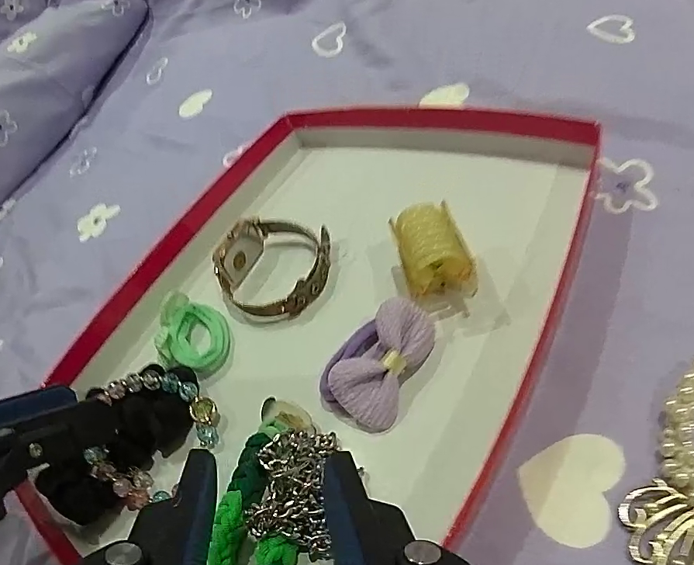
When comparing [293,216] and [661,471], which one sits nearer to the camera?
[661,471]

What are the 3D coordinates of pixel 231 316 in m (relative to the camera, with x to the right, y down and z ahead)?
(-0.059, 0.017, 0.239)

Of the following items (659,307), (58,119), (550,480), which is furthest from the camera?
(58,119)

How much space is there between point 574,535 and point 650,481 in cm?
3.2

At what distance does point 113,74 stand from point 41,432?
1.971 feet

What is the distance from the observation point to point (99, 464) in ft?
0.568

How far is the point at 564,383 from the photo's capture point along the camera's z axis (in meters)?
0.158

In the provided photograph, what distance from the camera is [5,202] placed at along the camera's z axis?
1.576 feet

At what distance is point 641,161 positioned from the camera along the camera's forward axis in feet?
0.712

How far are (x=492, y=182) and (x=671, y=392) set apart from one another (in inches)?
5.59

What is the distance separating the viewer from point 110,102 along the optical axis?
533 millimetres

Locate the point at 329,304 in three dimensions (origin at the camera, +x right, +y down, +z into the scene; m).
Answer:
(-0.008, 0.010, 0.223)

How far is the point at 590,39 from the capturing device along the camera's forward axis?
275 millimetres

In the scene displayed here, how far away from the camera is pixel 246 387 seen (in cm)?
20.4

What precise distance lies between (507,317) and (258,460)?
111 millimetres

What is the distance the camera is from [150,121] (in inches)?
17.59

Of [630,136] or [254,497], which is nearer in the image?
[254,497]

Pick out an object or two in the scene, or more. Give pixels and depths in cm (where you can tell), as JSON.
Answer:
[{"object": "silver chain", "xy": [291, 483]}, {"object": "silver brooch", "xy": [688, 541]}, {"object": "purple flowered bedspread", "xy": [407, 2], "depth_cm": 36.1}, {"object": "green braided bracelet", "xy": [243, 528]}]
